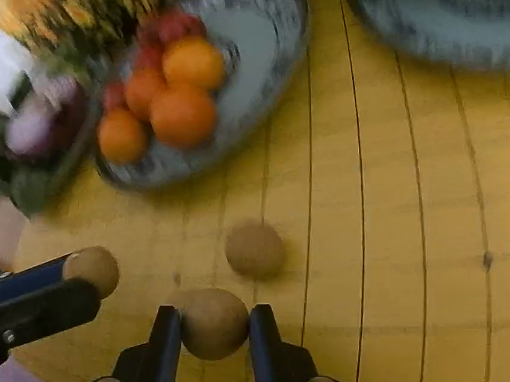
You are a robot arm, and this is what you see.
[request] the brown fruit near (254, 247) broader than 12 mm
(1) No
(2) Yes
[reply] 2
[request] For my depth test, please say which of the brown fruit near (254, 247) and the yellow grid board is the farther object.
(1) the yellow grid board
(2) the brown fruit
[reply] 2
